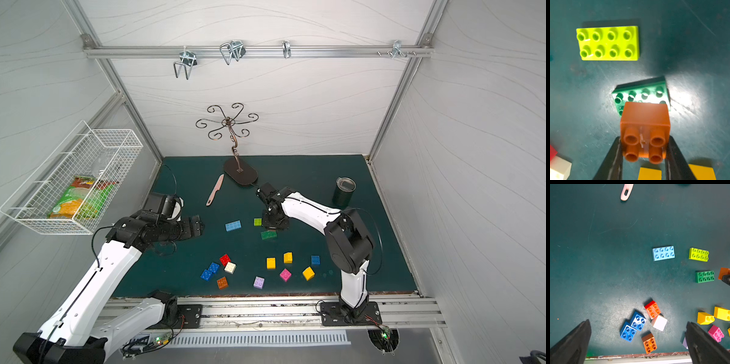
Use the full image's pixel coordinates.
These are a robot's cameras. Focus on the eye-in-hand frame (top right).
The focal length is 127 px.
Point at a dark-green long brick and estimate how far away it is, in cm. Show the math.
Pixel: (641, 92)
Opposite edges: (614, 103), (668, 93)
Apparent size = √((668 - 614)² + (103 - 93)²) = 55 px
True size ≈ 6.3 cm
Depth = focal length · true size / apparent size = 127 · 6.3 / 55 = 14.5 cm
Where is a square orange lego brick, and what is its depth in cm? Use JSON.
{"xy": [645, 129], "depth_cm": 7.7}
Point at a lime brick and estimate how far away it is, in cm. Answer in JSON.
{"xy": [608, 43], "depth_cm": 13.0}
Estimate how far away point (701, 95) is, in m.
0.14
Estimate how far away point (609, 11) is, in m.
0.13
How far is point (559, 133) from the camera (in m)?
0.20
